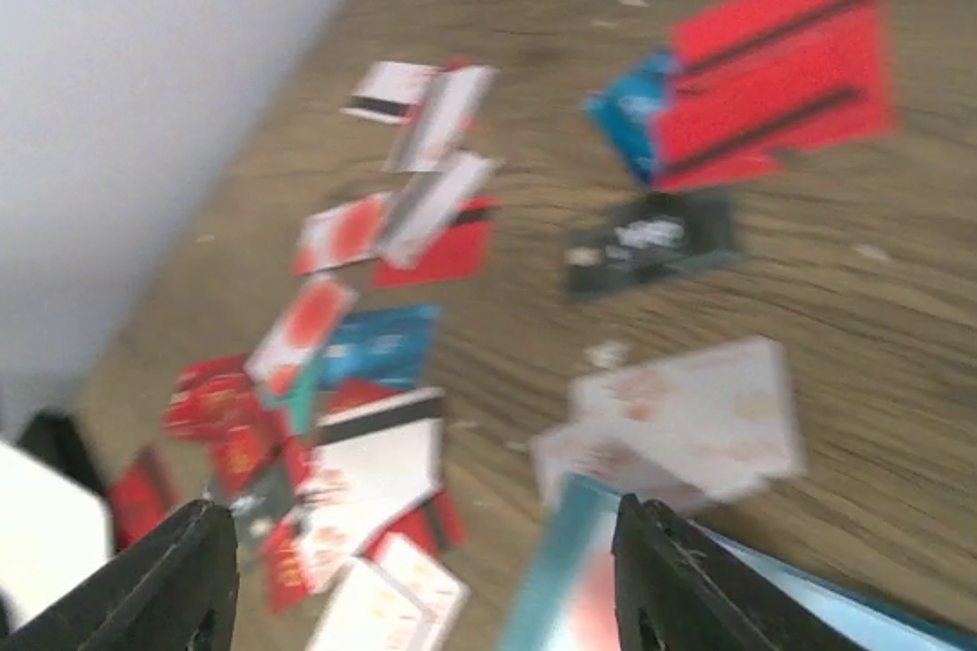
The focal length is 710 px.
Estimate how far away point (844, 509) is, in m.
0.23
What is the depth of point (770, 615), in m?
0.06
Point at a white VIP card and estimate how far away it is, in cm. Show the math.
Position in the image: (426, 206)
Edges: (383, 256), (471, 153)
Apparent span = sqrt((471 - 383)^2 + (256 - 153)^2) = 135 px
Physical span ≈ 8.8 cm
Depth = focal length * physical span / apparent span = 710 * 8.8 / 135 = 46.3 cm
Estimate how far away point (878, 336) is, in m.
0.25
